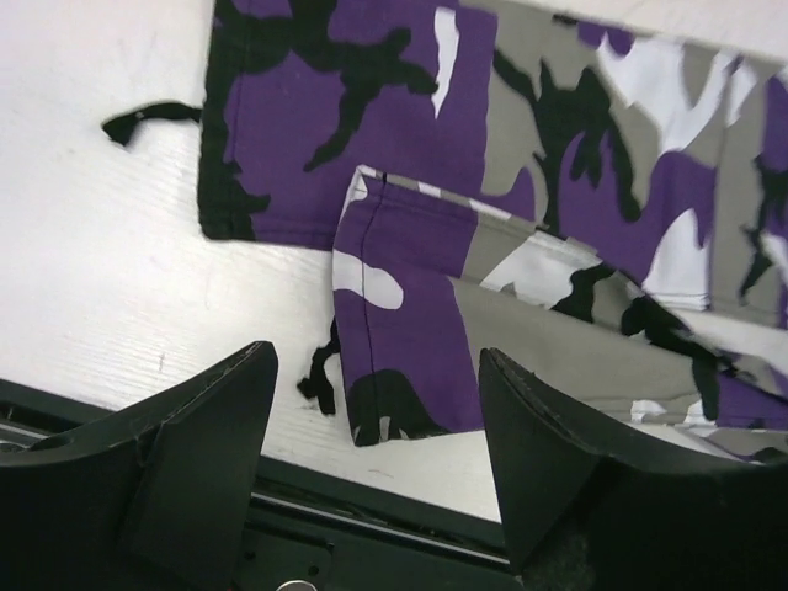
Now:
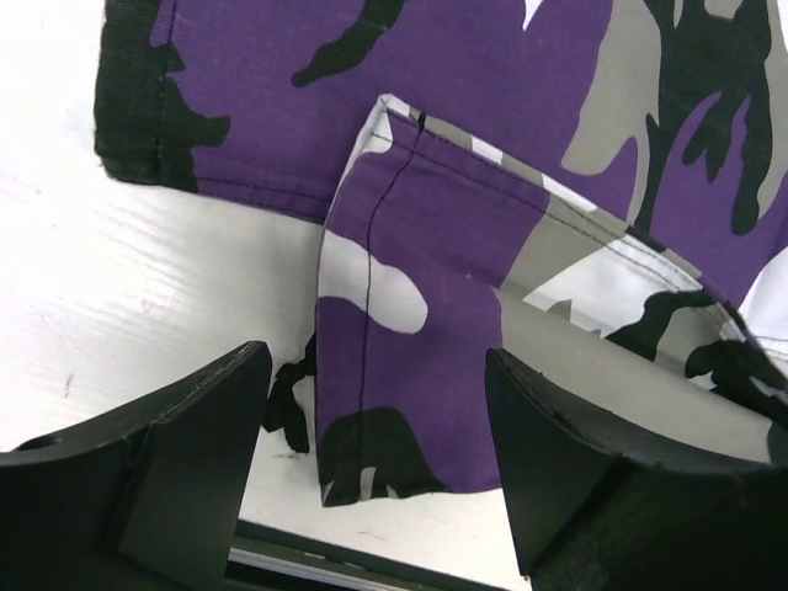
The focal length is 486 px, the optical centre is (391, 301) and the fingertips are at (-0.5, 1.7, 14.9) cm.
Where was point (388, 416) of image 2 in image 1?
[393, 376]
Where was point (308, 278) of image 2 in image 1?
[327, 285]
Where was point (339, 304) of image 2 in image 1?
[345, 293]
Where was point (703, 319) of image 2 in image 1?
[615, 286]
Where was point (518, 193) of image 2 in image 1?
[456, 214]
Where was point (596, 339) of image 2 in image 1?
[542, 310]
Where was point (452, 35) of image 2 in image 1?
[394, 127]
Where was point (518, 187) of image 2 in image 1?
[455, 210]
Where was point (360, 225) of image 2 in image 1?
[355, 245]
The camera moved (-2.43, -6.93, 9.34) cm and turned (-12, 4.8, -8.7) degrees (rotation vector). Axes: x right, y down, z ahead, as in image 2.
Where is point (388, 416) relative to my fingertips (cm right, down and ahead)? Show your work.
Match in image 1: (393, 376)
Lens distortion: small
Without the rotation = (393, 376) rotated by (12, -4.8, 8.7) degrees = (349, 270)
Parallax in y = 270 - 416 = -146 px
Pixels from centre = 270 - 301 = -31 px
Depth = (focal length * move down - pixels from centre * move ahead) / parallax = (486 * (-6.93) - (-31) * 9.34) / (-146) = (-3367.98 - (-289.54)) / (-146) = -3078.44 / (-146) = 21.1 cm
Right of the camera = (x - centre x) * depth / focal length = (388 - 391) * 21.1 / 486 = -0.1 cm
Down from the camera = (y - centre y) * depth / focal length = (416 - 301) * 21.1 / 486 = 5.0 cm
From the fingertips = (right, down, depth) - fingertips = (-0.1, 5.0, 21.1) - (-0.5, 1.7, 14.9) = (0.4, 3.3, 6.2) cm
Between the fingers? no
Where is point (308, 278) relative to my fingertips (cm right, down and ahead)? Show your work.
Match in image 1: (327, 285)
Lens distortion: small
Without the rotation = (327, 285) rotated by (12, -4.8, 8.7) degrees = (294, 167)
Parallax in y = 167 - 278 = -111 px
Pixels from centre = 167 - 301 = -134 px
Depth = (focal length * move down - pixels from centre * move ahead) / parallax = (486 * (-6.93) - (-134) * 9.34) / (-111) = (-3367.98 - (-1251.56)) / (-111) = -2116.42 / (-111) = 19.1 cm
Right of the camera = (x - centre x) * depth / focal length = (308 - 391) * 19.1 / 486 = -3.3 cm
Down from the camera = (y - centre y) * depth / focal length = (278 - 301) * 19.1 / 486 = -0.9 cm
From the fingertips = (right, down, depth) - fingertips = (-3.3, -0.9, 19.1) - (-0.5, 1.7, 14.9) = (-2.8, -2.6, 4.2) cm
Between the fingers? no
